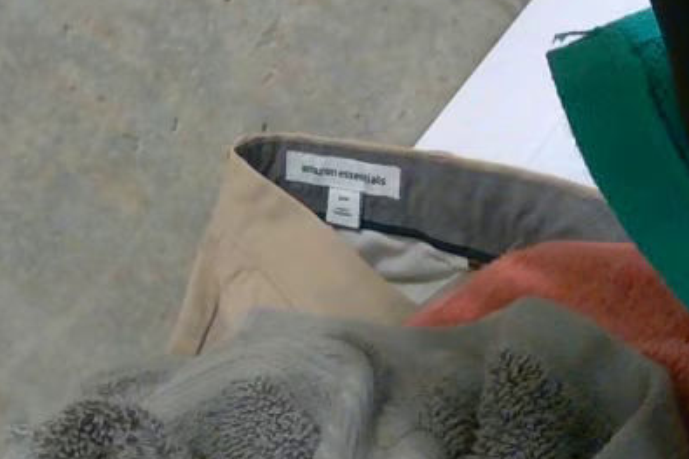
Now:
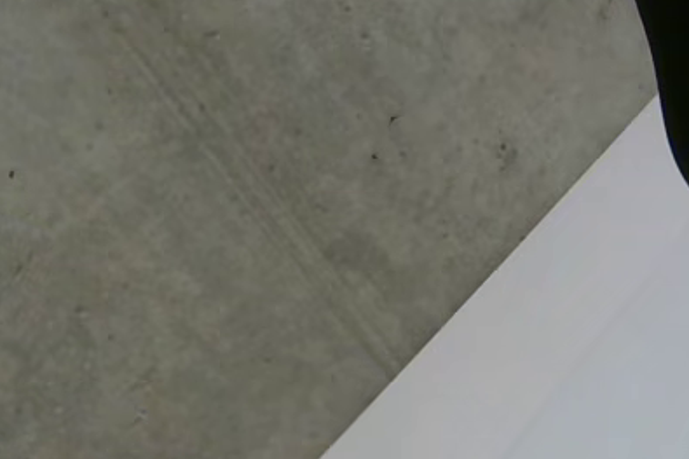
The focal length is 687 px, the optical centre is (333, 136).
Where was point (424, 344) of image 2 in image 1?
out of view
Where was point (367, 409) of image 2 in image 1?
[493, 49]
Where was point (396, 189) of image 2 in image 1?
out of view
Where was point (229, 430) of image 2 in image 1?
[359, 78]
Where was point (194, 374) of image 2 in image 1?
[315, 28]
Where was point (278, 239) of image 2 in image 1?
out of view
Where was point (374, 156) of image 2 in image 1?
out of view
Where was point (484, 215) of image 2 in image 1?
out of view
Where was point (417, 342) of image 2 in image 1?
out of view
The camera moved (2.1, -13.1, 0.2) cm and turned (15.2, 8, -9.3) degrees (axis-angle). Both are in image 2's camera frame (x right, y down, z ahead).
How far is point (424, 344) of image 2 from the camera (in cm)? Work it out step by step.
Same point in image 1: out of view, so can't triangulate
Depth by eye ≈ 59.2 cm
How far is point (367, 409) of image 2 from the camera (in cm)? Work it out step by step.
Same point in image 1: (493, 49)
Lens distortion: small
Corrected for the turn = (493, 49) rotated by (-15.2, -8, 9.3) degrees = (392, 251)
Shift in y = 251 − 409 = -158 px
Pixels from centre = 251 − 136 = 115 px
Depth = (focal length × move down − pixels from centre × move ahead) ÷ shift = (687 × (-13.1) − 115 × 0.2) ÷ (-158) = (-8999.7 − 23) ÷ (-158) = -9022.7 ÷ (-158) = 57.1 cm
